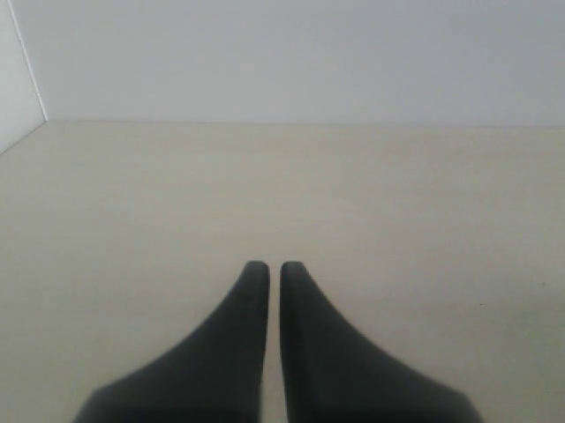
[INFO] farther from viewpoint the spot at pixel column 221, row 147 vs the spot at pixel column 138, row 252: spot at pixel column 221, row 147
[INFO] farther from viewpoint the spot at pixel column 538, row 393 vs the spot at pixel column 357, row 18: spot at pixel column 357, row 18
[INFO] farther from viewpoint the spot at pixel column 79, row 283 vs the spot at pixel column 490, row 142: spot at pixel column 490, row 142
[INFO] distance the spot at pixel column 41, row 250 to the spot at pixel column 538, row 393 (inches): 17.7
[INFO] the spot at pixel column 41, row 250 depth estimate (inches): 17.6
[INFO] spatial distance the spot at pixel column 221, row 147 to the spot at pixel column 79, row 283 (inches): 11.6
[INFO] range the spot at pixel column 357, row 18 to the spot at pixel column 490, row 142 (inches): 10.1
